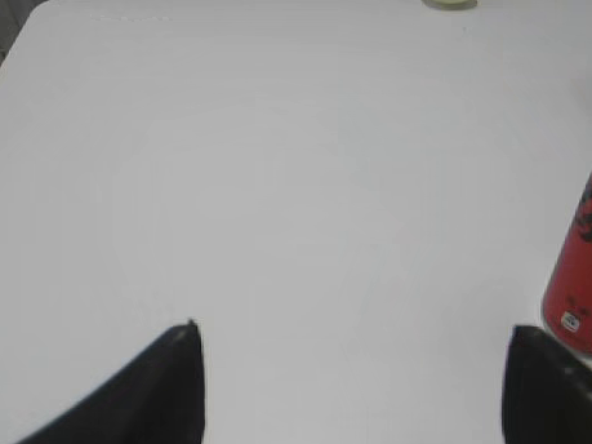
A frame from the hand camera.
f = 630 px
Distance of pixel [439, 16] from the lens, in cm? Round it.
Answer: 64 centimetres
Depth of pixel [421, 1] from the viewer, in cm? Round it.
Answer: 66 centimetres
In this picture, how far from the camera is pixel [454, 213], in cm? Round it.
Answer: 46 centimetres
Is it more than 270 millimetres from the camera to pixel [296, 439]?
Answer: yep
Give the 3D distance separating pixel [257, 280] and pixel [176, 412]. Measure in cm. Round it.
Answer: 32 centimetres
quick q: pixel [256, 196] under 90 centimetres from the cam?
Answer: yep
